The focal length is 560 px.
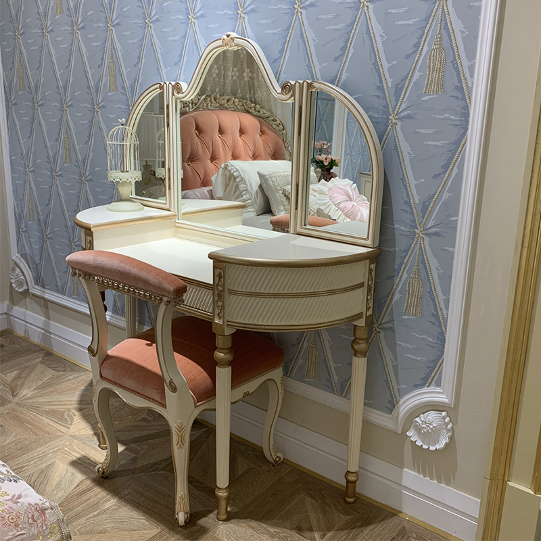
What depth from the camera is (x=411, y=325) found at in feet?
6.05

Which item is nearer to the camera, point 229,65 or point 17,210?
point 229,65

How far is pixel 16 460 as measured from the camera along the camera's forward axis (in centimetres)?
218

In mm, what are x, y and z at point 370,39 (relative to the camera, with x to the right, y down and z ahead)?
(315, -729, 1751)

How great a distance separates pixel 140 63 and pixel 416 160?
4.41 ft

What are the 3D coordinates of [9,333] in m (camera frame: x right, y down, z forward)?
(-1.58, 0.38, 3.36)

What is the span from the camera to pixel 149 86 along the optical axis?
2361 mm

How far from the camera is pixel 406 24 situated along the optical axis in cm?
167

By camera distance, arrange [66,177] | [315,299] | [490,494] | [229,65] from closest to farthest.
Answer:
[490,494] → [315,299] → [229,65] → [66,177]

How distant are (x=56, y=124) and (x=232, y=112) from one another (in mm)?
1236

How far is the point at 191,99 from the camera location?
221cm

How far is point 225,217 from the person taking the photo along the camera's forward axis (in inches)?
85.9

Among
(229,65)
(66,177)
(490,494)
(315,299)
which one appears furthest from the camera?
(66,177)

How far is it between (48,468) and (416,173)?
1.74m

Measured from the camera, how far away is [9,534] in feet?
3.48

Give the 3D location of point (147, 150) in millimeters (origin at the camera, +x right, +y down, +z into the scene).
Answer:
(-531, -516, 2387)

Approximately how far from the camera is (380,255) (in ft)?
6.13

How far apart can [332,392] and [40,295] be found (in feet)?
6.32

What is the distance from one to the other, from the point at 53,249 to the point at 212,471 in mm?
1602

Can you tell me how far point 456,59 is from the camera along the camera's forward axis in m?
1.60

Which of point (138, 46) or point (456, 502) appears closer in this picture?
point (456, 502)

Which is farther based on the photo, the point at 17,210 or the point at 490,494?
the point at 17,210

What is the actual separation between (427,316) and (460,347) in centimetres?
14
